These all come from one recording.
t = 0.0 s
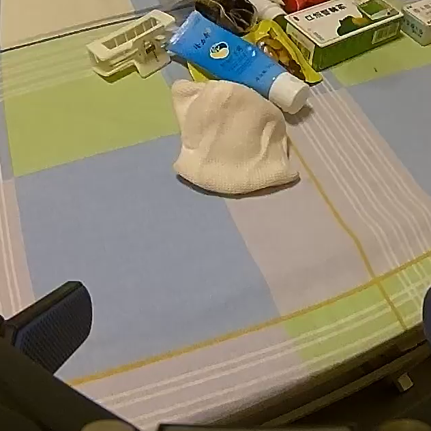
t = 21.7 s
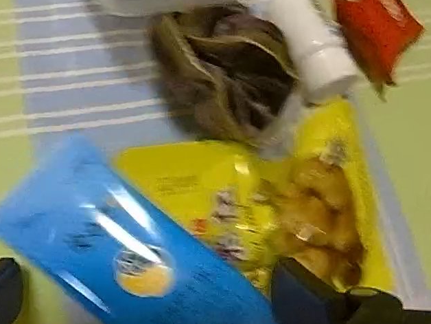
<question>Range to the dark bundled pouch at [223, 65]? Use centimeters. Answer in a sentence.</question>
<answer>In camera coordinates, the dark bundled pouch at [223, 65] has a depth of 17.1 centimeters.</answer>
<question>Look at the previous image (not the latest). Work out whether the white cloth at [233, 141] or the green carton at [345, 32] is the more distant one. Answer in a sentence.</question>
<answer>As for the white cloth at [233, 141] and the green carton at [345, 32], the farther away is the green carton.</answer>
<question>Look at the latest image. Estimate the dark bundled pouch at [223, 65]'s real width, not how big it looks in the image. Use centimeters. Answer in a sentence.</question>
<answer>The span of the dark bundled pouch at [223, 65] from edge to edge is 4.6 centimeters.</answer>
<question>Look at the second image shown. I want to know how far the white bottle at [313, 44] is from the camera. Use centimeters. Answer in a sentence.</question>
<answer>The depth of the white bottle at [313, 44] is 20.3 centimeters.</answer>
